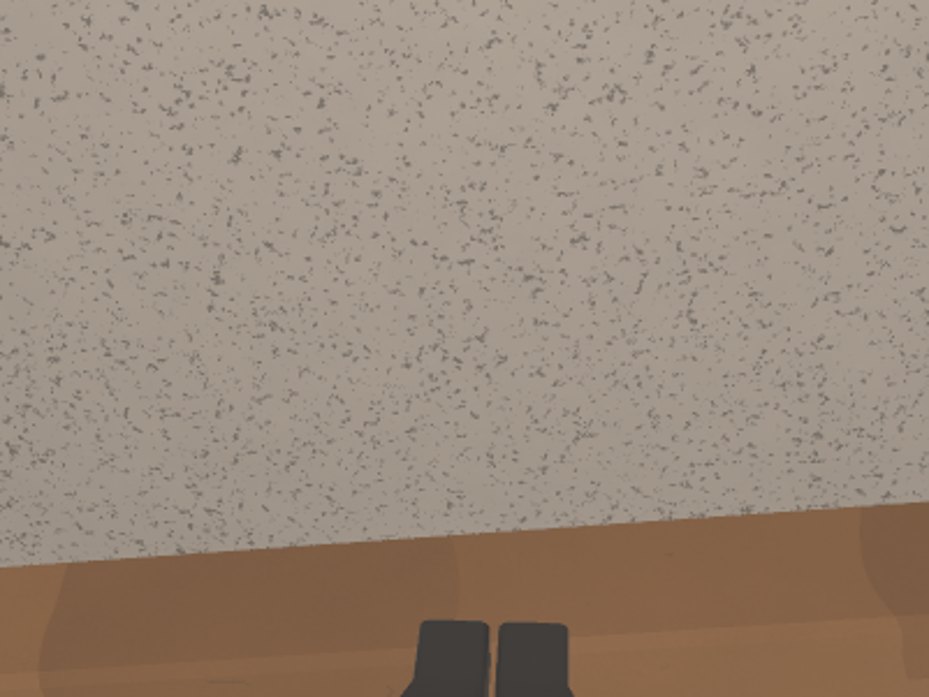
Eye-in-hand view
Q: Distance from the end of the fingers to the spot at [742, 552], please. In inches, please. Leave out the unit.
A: 3.9
